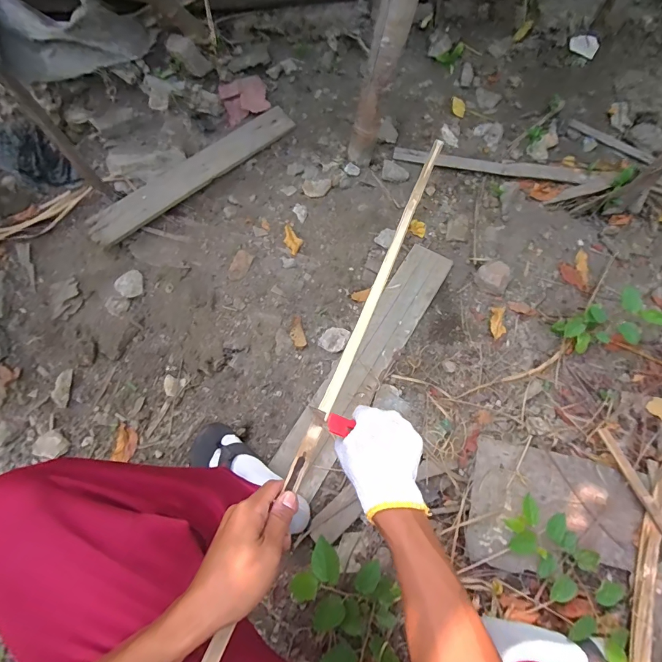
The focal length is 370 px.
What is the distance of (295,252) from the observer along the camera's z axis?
2.988ft

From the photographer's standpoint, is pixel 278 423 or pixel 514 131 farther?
pixel 514 131

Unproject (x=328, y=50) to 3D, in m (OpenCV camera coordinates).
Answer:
(-0.007, -0.809, 1.015)

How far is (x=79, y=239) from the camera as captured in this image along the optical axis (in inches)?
36.07

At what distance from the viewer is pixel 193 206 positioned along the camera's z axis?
951mm

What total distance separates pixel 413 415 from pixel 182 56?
110.2cm

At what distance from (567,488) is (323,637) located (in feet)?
1.661

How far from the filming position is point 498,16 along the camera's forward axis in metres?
1.016

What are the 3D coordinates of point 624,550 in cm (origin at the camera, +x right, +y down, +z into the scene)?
(50.2, 37.2, 65.4)

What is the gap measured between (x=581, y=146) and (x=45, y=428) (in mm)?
1481

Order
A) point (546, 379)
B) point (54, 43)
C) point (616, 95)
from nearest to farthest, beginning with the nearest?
1. point (546, 379)
2. point (54, 43)
3. point (616, 95)

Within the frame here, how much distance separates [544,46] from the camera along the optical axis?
0.992 meters

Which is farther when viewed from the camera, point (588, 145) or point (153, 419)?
point (588, 145)

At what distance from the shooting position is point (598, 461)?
0.722 m

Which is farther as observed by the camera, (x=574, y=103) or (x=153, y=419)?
(x=574, y=103)

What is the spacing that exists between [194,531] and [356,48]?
1.241 meters

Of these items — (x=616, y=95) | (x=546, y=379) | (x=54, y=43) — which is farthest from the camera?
(x=616, y=95)

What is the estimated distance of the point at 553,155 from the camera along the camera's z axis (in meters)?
0.977

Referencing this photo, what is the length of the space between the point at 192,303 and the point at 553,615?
92.0 cm

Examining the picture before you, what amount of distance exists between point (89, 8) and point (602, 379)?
145.9 centimetres

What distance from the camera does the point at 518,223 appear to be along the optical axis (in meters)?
0.930

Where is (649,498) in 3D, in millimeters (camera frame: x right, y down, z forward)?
(554, 289, 659)

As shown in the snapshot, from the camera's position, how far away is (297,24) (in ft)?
3.212
